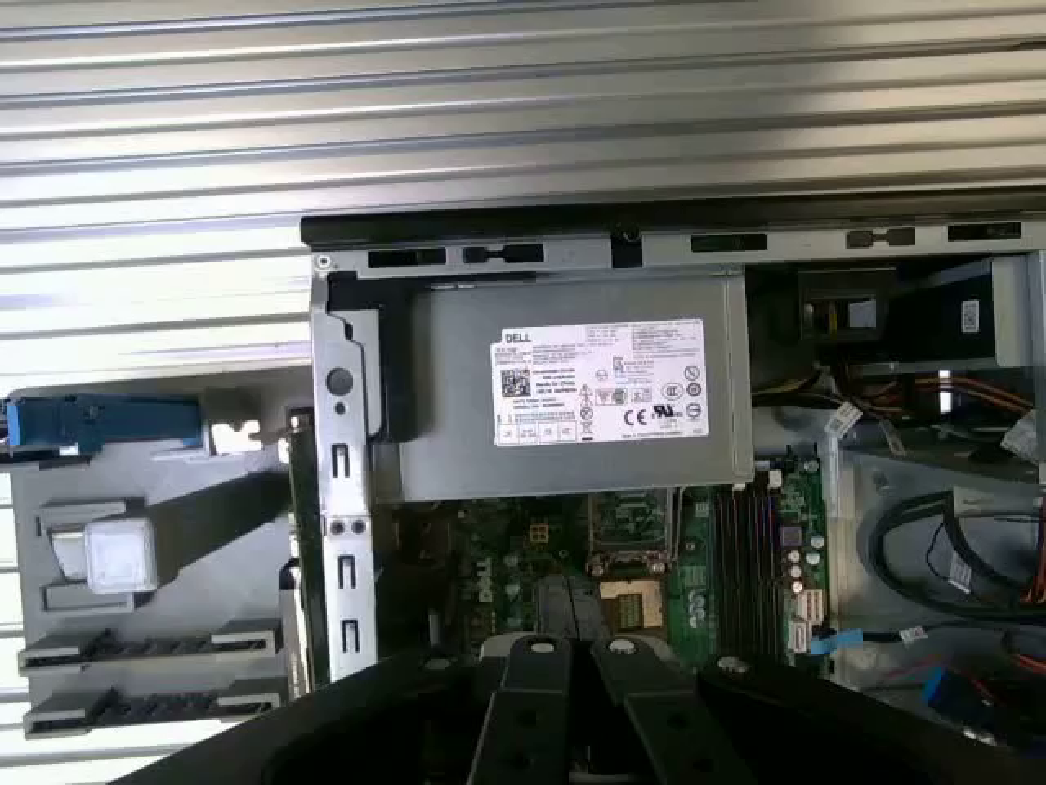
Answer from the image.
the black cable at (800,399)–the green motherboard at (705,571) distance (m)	0.115
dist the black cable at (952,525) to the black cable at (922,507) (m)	0.020
